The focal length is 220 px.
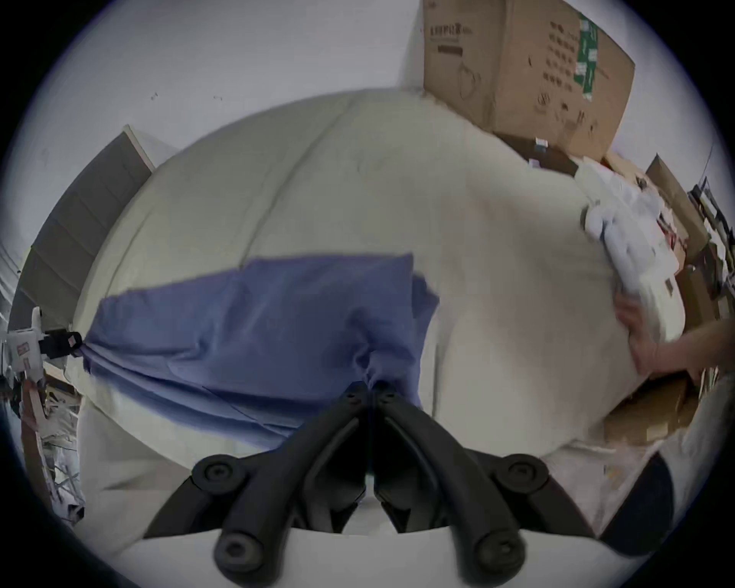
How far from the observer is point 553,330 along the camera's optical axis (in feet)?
0.565

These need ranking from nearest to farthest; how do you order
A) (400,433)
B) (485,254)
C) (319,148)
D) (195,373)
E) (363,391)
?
(400,433), (363,391), (195,373), (485,254), (319,148)

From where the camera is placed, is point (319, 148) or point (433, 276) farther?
point (319, 148)

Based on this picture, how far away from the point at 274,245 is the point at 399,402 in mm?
230

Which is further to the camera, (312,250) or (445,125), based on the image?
(445,125)

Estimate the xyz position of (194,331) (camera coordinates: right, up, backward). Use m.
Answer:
(-0.191, -0.041, -0.189)

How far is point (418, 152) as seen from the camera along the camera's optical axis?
328mm

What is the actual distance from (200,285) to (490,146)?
0.584 metres

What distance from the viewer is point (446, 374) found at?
164 mm

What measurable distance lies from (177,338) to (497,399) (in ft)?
1.093

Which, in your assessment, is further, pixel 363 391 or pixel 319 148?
pixel 319 148

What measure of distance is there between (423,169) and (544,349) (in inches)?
11.86

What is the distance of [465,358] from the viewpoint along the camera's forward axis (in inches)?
6.67

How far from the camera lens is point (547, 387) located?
0.483ft

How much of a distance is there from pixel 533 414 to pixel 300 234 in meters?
0.311

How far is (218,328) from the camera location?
0.618 ft

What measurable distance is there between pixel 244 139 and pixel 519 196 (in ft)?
2.342

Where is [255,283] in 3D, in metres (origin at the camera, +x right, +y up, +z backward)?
(-0.120, 0.011, -0.214)

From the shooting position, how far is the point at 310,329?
180 millimetres

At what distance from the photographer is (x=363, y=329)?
0.170 meters

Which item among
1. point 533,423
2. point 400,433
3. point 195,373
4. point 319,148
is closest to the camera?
point 400,433

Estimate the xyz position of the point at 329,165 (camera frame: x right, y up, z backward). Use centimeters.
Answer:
(-6.3, 21.6, -32.0)

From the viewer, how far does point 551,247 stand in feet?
0.722
